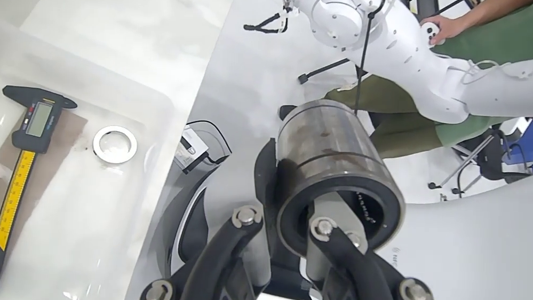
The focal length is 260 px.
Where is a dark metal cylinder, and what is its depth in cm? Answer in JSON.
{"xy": [326, 151], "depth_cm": 11.3}
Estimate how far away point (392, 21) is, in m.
0.37
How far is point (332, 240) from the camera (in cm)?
8.7
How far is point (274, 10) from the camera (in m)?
1.54
